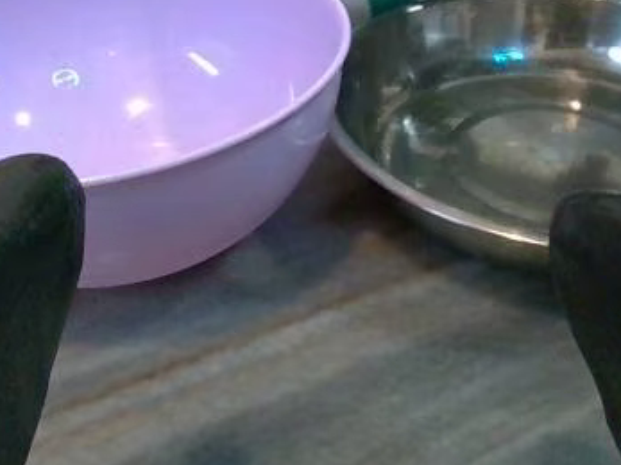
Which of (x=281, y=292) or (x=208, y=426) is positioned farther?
(x=281, y=292)

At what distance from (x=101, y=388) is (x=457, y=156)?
0.135m

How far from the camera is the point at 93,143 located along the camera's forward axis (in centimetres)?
23.8

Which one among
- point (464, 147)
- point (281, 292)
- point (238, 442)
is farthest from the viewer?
point (464, 147)

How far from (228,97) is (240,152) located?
9.0 centimetres

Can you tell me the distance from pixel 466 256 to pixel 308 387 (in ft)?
0.207

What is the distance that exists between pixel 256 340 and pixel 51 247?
0.112 m

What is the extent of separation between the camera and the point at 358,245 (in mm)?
219

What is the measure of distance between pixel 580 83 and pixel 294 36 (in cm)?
11.5

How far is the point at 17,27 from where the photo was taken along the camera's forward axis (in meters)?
0.237

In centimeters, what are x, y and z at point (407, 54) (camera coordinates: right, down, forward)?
(3.6, -6.6, 26.8)

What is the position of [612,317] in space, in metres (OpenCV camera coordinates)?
(0.035, 0.010, 0.088)

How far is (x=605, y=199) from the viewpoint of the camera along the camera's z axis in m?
0.093

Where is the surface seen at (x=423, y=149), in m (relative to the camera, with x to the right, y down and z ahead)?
(0.038, -0.028, 0.245)

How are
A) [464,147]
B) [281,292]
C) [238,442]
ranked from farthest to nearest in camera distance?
[464,147]
[281,292]
[238,442]

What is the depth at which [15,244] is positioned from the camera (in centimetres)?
7.5

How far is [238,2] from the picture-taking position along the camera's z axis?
23.7 centimetres

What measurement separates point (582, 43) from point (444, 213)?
0.130 m

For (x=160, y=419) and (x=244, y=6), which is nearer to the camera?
(x=160, y=419)

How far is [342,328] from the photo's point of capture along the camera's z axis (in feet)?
0.641

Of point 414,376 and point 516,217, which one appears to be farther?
point 516,217

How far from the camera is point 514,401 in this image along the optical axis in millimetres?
177

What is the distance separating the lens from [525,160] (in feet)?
0.800
